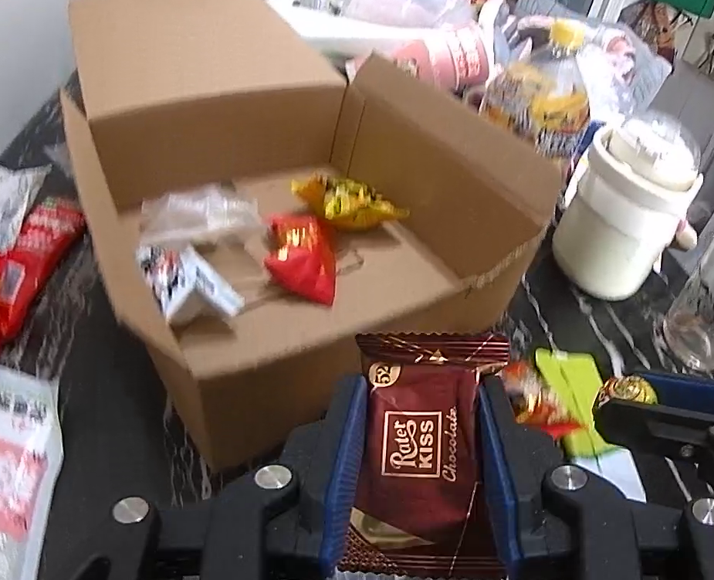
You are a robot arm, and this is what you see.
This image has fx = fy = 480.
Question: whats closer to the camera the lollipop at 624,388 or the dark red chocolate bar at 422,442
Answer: The dark red chocolate bar is the nearer one.

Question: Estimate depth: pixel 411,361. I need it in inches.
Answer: Close to 4.9in.

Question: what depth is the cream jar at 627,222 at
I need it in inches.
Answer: That's 12.7in.

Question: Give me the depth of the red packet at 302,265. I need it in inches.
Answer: It's about 12.4in away.

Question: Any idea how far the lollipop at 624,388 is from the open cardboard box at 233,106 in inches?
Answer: It's about 13.2in.

